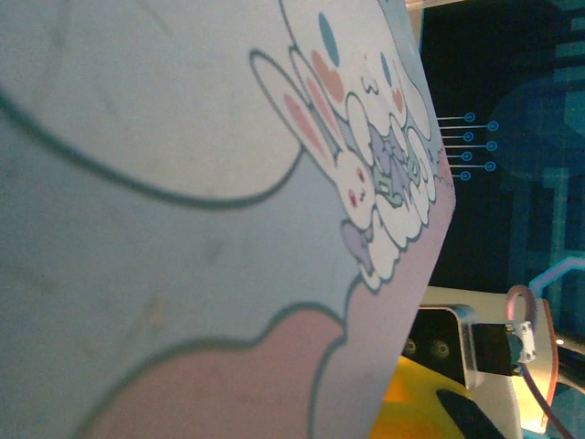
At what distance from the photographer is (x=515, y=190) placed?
24.11 inches

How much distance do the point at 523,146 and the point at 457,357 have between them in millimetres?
577

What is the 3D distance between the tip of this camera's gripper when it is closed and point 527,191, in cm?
65.4

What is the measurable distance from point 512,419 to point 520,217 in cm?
52.6

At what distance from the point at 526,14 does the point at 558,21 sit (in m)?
0.053

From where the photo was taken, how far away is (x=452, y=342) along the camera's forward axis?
7.03 inches

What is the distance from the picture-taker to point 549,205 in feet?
1.924

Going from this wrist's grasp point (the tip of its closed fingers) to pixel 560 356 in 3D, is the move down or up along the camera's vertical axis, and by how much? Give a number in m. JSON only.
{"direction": "down", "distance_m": 0.154}

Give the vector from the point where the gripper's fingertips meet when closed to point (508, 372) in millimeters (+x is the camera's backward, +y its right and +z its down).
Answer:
(-77, 103, 40)

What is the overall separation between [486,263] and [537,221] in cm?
10.7

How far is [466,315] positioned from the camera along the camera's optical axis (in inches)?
7.17

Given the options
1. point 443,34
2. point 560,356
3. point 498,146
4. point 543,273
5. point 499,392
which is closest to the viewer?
point 499,392

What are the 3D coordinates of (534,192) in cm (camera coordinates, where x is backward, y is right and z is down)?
(-59.9, 41.1, -4.5)

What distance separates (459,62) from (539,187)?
277mm

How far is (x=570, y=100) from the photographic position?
59.0 cm

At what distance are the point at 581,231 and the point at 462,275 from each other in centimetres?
19.1

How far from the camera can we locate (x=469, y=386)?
171 millimetres

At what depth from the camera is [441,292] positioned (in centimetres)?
51.0

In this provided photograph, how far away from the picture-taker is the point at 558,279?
1.870ft

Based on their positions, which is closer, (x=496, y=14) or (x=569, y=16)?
(x=569, y=16)

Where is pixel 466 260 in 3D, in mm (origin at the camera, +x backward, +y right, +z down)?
(-635, 312, 74)

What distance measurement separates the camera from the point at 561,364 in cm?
47.9

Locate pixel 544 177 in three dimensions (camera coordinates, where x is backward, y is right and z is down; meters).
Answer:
(-0.594, 0.425, -0.069)

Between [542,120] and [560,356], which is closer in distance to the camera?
[560,356]

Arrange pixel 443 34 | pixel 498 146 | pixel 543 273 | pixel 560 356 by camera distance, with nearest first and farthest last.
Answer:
pixel 560 356, pixel 543 273, pixel 498 146, pixel 443 34
